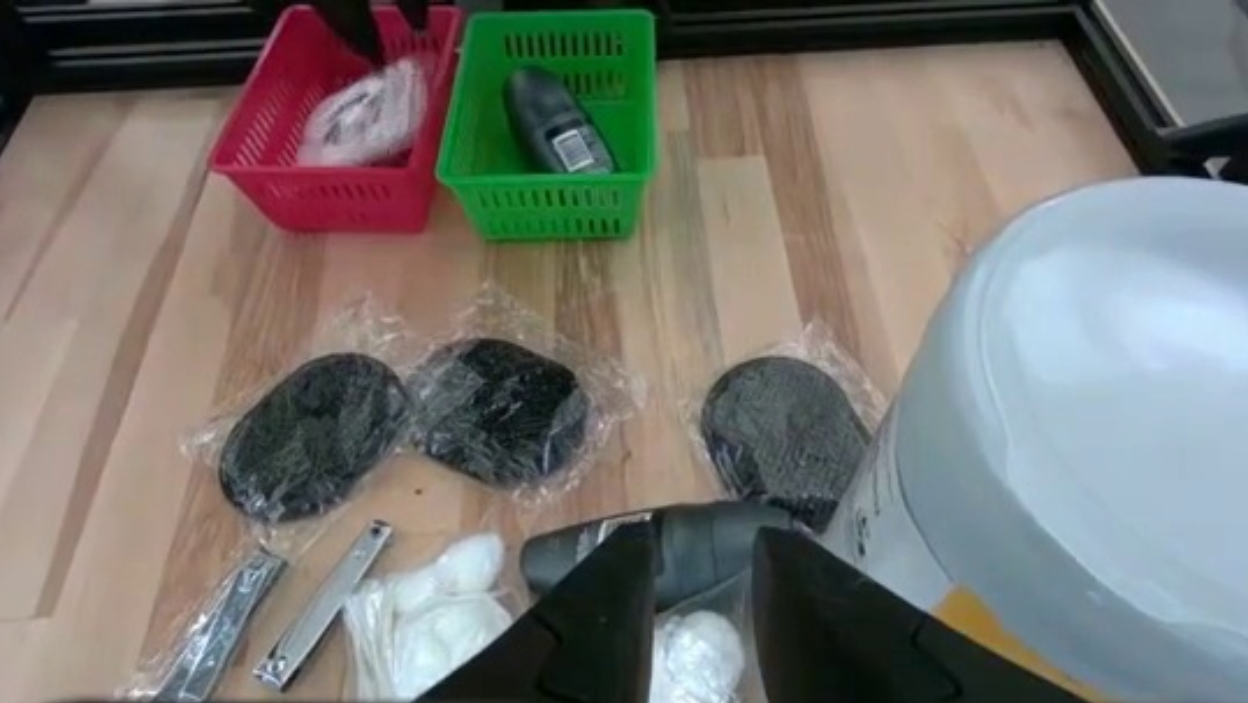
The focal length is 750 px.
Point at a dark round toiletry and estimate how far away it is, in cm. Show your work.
Pixel: (318, 430)
Edges: (241, 509), (386, 365)
Apparent size = √((386 − 241)² + (509 − 365)²) = 204 px
Actual size ≈ 9.6 cm
Distance from the camera = focal length × actual size ÷ apparent size = 750 × 9.6 ÷ 204 = 35.3 cm
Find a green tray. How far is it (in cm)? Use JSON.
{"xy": [592, 47], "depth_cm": 46.6}
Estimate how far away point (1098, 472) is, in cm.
11.6
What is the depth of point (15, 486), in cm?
35.9
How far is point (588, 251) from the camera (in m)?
0.432
